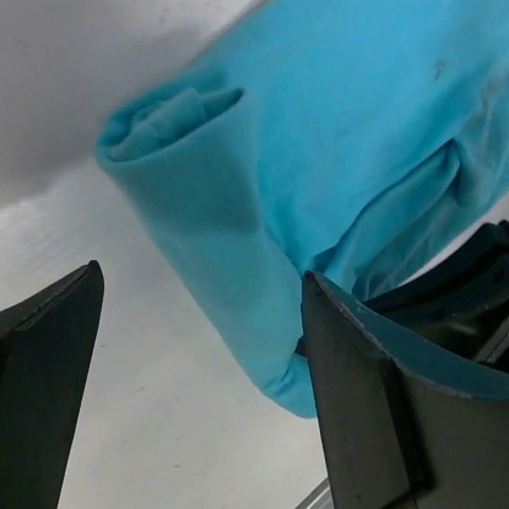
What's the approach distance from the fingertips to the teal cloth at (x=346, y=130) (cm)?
10.7 centimetres
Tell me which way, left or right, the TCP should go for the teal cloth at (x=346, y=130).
right
